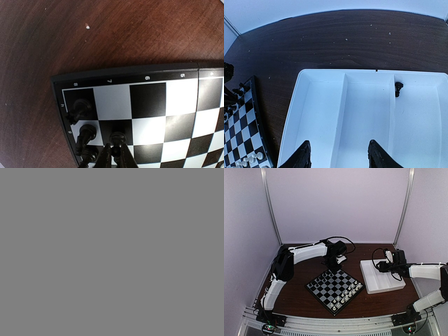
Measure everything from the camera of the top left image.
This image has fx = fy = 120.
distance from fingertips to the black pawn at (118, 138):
1.2 centimetres
